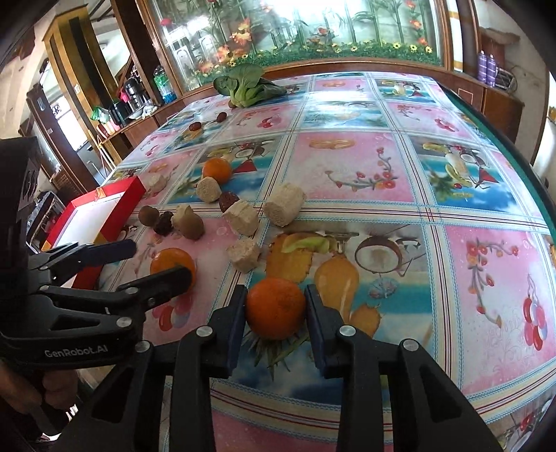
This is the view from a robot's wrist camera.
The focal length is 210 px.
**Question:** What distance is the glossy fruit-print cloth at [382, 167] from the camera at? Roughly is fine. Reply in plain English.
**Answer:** Measured from the camera, the glossy fruit-print cloth at [382, 167] is 19 centimeters away.

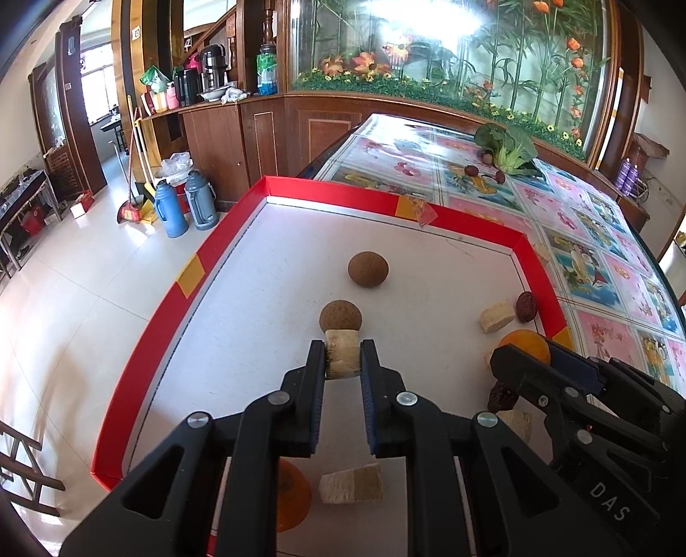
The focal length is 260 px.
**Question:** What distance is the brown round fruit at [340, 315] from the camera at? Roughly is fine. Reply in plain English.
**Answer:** Measured from the camera, the brown round fruit at [340, 315] is 14 centimeters away.

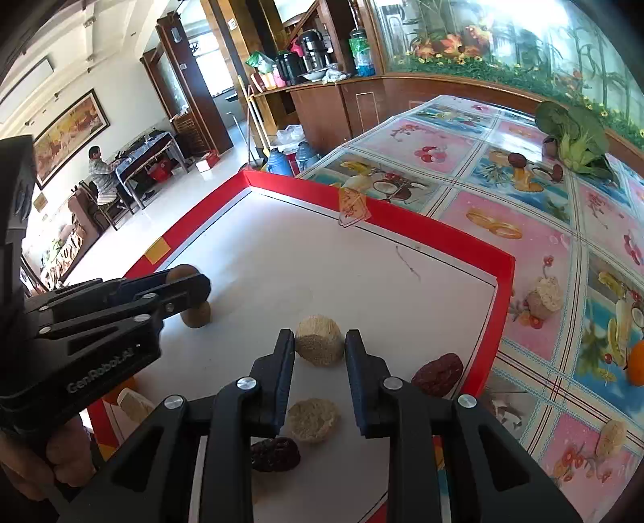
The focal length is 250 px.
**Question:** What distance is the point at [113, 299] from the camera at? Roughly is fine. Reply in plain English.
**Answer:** Measured from the camera, the point at [113, 299] is 11 centimeters away.

